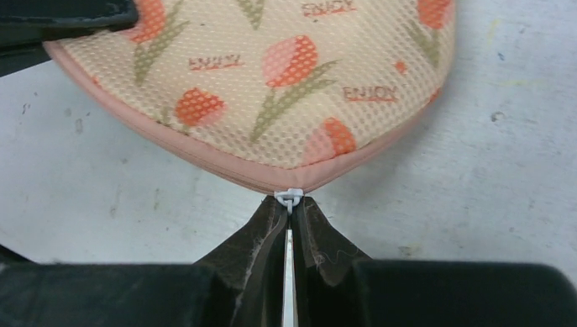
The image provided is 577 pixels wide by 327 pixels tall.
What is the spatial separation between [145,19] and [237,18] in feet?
0.133

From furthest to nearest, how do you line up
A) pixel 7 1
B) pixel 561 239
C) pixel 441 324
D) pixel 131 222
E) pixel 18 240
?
1. pixel 18 240
2. pixel 131 222
3. pixel 561 239
4. pixel 7 1
5. pixel 441 324

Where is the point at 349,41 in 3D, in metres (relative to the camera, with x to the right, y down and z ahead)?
(0.026, -0.052, 0.154)

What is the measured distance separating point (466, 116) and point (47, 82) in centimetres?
30.3

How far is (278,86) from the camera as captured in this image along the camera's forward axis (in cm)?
14.9

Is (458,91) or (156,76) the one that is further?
(458,91)

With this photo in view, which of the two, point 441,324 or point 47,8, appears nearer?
point 441,324

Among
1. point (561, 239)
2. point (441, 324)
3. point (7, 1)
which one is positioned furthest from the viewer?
point (561, 239)

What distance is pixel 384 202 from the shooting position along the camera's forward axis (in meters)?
0.195

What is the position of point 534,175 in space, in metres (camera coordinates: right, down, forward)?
(0.119, 0.006, 0.171)

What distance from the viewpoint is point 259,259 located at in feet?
0.270

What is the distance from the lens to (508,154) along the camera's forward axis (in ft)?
0.576

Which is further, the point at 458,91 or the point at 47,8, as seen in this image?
the point at 458,91

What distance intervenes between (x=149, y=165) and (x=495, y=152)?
0.209 meters

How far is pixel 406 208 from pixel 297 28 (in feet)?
0.348

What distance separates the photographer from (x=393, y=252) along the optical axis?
191 millimetres

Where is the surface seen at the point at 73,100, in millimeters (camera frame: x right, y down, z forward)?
(-163, -48, 277)

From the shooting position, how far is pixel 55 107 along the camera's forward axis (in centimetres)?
28.3

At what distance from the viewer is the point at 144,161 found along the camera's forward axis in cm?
25.0

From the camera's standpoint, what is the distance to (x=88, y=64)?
0.149m

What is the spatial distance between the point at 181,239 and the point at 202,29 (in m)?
0.135

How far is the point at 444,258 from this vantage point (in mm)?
182

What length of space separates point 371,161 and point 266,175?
83mm
